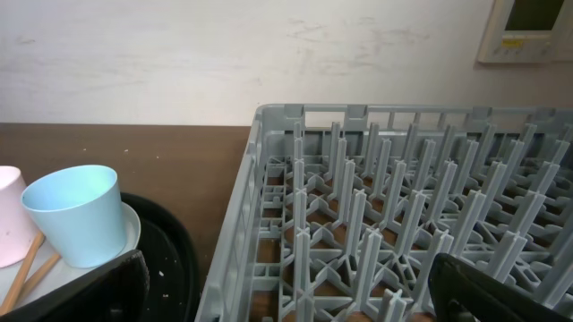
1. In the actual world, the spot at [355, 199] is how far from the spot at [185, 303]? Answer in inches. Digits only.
6.9
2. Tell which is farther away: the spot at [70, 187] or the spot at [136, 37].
spot at [136, 37]
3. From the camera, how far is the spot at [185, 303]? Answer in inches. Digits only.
9.9
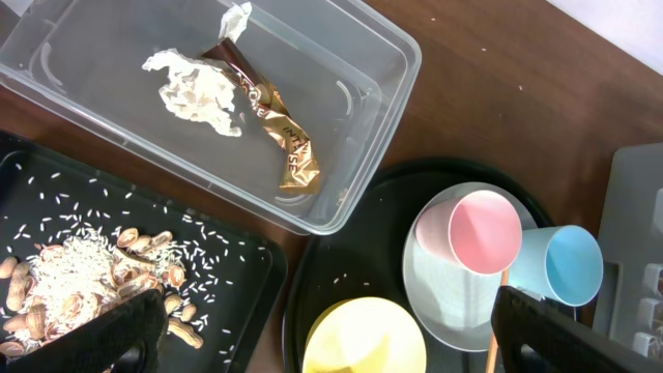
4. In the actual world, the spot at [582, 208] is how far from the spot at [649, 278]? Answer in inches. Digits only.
4.2
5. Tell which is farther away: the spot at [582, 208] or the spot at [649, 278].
spot at [582, 208]
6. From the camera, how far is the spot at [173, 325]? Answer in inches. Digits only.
12.0
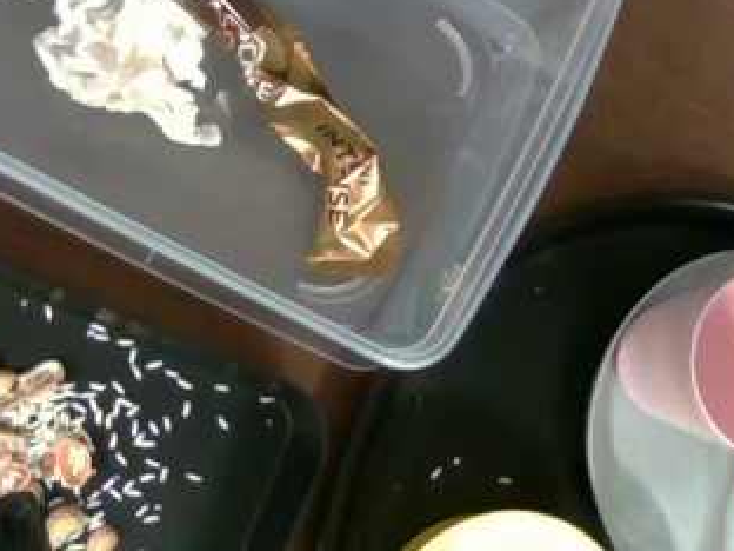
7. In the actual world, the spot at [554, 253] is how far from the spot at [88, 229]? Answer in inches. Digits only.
8.4
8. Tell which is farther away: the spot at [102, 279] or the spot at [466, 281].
spot at [102, 279]
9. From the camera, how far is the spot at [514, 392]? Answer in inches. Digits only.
14.3
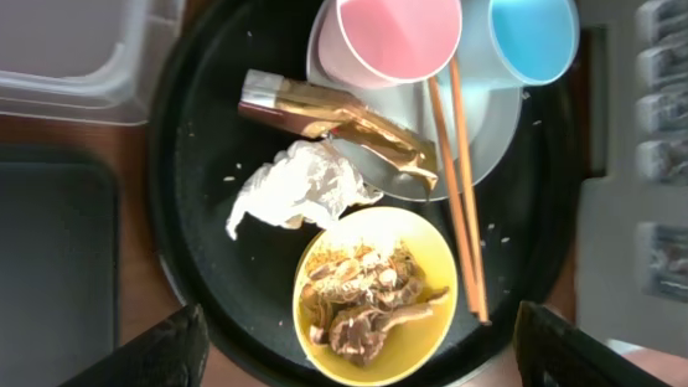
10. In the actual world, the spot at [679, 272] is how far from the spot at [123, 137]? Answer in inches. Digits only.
17.0
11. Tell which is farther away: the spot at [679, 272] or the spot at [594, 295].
spot at [594, 295]
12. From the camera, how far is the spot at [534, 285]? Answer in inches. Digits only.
14.4
